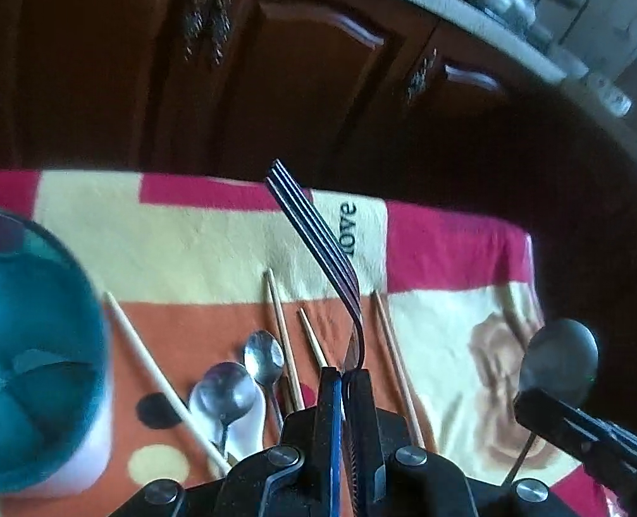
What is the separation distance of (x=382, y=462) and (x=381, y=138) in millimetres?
821

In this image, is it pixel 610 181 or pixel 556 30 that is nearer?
pixel 610 181

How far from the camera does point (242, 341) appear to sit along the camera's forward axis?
0.308 metres

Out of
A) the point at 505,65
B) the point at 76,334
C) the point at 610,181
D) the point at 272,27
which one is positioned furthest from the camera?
the point at 505,65

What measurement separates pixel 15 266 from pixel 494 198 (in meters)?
1.039

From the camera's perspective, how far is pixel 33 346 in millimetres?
166

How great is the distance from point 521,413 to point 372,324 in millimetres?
223

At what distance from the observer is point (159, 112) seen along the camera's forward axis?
2.116 ft

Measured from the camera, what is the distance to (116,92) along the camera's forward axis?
584mm

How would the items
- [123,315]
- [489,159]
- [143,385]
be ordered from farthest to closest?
1. [489,159]
2. [123,315]
3. [143,385]

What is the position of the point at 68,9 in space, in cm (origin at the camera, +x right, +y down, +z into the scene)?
(-40.3, -40.6, 43.2)

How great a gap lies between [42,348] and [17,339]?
0.017m

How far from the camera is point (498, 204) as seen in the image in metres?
0.955

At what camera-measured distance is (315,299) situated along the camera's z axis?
0.360 m

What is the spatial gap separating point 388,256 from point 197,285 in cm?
19.6

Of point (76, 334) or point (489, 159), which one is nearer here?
point (76, 334)

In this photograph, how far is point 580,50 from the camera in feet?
3.402

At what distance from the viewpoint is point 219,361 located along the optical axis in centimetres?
28.9

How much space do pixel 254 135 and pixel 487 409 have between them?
2.096 ft

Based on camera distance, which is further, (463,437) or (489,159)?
(489,159)

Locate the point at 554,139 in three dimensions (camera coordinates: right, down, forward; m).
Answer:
(0.559, -0.299, 0.784)

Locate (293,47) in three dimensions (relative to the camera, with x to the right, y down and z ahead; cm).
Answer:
(-4.8, -37.5, 62.0)

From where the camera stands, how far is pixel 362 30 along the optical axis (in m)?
0.618
